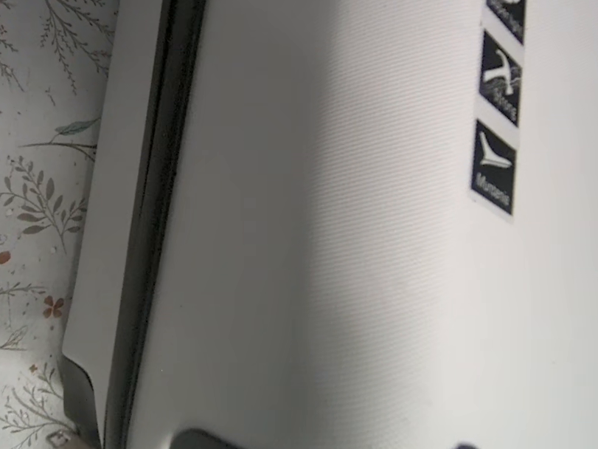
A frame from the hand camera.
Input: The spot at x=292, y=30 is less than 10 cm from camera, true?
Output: no
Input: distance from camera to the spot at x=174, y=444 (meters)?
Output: The depth is 0.144 m.
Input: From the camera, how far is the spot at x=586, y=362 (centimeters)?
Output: Around 20.3 cm.
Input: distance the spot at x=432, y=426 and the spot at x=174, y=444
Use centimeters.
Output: I'd say 7.0 cm.
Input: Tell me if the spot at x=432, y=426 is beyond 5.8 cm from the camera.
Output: yes
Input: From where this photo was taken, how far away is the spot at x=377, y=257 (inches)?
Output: I'd estimate 5.0 in.
